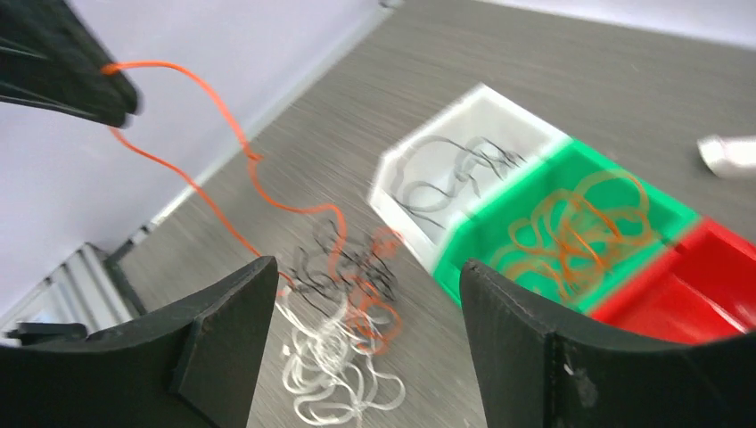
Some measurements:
The white plastic bin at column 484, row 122 lies to the gripper's right.
In the gripper's forward direction, the gap from the tips to the white plastic bin measures 29cm.
